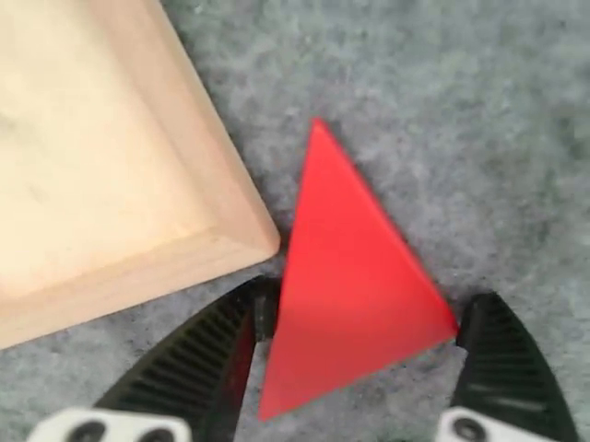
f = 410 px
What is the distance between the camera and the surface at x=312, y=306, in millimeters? approximately 112 mm
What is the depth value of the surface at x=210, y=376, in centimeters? approximately 8.6 cm
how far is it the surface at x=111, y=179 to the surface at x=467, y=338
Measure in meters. approximately 0.095 m
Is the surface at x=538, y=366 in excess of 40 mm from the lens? yes
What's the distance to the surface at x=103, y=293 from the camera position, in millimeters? approximately 110 mm
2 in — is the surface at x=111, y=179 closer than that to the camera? no
